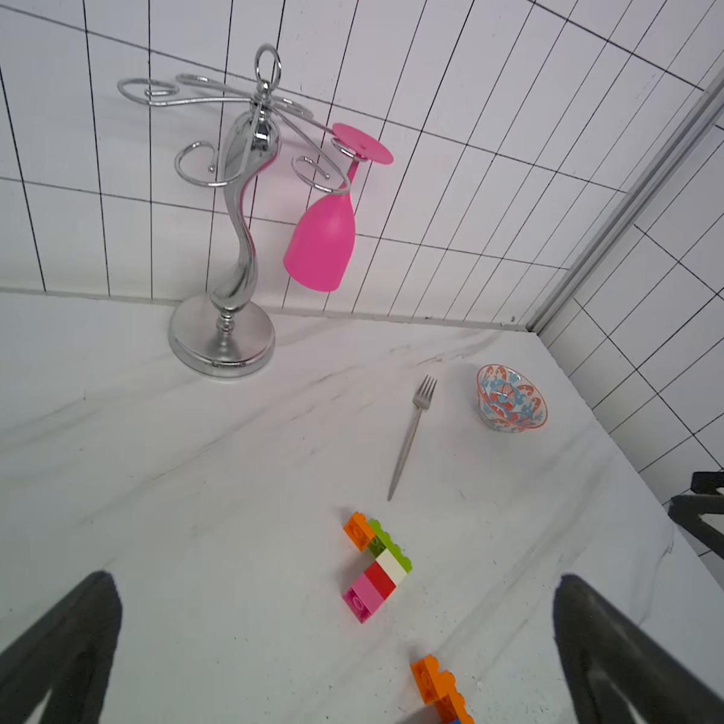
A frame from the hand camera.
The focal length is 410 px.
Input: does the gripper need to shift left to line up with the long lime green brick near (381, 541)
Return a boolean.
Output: false
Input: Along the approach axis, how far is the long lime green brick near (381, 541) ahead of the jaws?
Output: About 247 mm.
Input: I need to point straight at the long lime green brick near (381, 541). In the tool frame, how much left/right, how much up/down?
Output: Right by 46 mm and down by 268 mm.
